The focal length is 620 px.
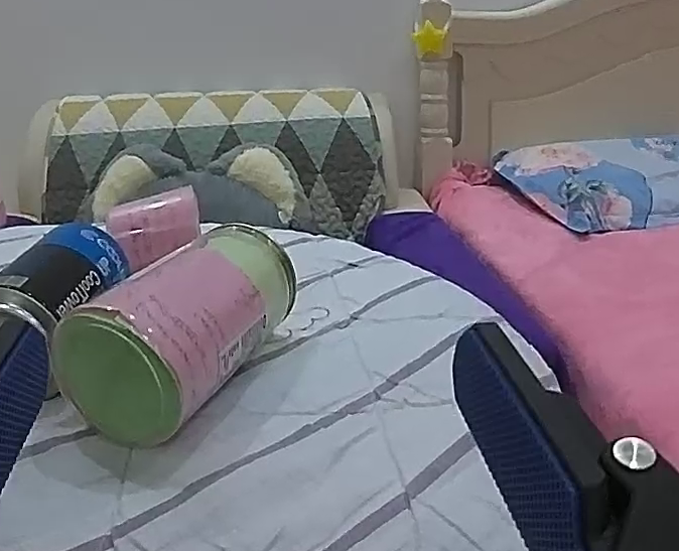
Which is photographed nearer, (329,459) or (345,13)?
(329,459)

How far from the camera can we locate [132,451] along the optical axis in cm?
24.4

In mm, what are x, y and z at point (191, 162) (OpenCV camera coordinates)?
(-272, -207, 1115)

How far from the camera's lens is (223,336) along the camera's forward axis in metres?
0.265

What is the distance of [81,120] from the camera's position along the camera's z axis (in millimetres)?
1136

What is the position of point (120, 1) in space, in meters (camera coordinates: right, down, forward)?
(-0.462, -0.579, 1.175)

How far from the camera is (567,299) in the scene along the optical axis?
2.495 ft

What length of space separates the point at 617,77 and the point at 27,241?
51.74 inches

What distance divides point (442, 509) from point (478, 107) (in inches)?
47.73

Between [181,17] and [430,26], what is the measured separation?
20.78 inches

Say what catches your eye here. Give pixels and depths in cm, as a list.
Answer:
- blue can (58, 285): 28.6 cm
- small pink cup (154, 225): 42.2 cm

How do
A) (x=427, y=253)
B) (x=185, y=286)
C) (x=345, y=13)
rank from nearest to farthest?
1. (x=185, y=286)
2. (x=427, y=253)
3. (x=345, y=13)

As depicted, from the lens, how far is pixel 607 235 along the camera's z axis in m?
0.978

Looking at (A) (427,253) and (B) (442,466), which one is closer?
(B) (442,466)

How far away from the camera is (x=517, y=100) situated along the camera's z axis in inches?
51.65

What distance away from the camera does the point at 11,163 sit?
1.278 m

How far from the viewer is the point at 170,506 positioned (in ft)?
0.695

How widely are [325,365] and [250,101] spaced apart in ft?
3.211
